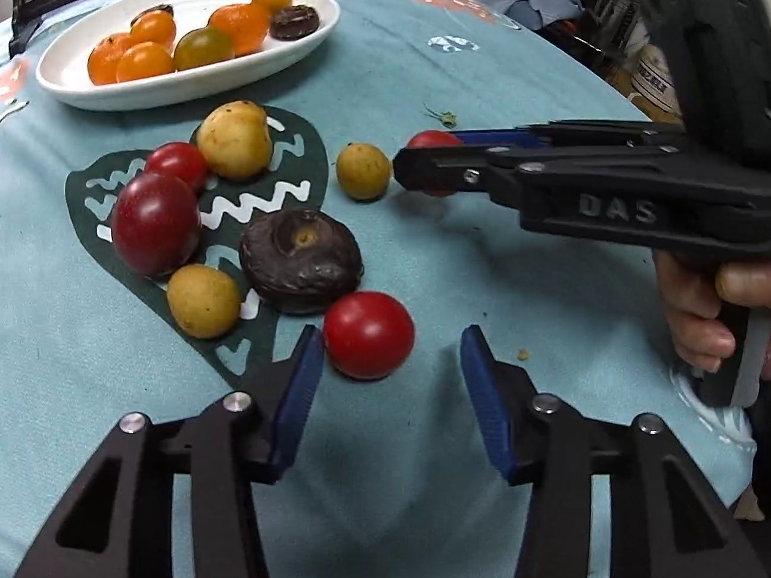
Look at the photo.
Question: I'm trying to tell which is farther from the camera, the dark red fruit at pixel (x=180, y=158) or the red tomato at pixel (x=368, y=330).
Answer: The dark red fruit is the more distant one.

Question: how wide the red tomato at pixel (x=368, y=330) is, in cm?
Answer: About 3.0 cm.

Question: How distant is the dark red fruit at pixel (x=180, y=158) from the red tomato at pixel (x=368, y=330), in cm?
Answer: I get 11.3 cm.

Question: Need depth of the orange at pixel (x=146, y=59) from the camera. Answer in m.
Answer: I'd estimate 0.162 m.

